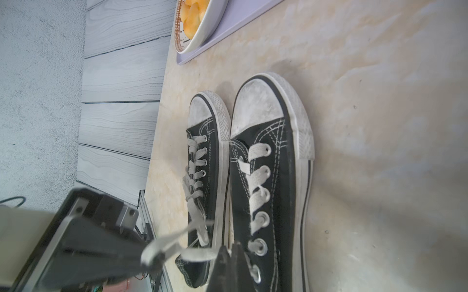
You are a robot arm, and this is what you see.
Distance of the tray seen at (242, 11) from the gripper fingertips (meters)? Answer in JSON.
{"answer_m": 0.263}
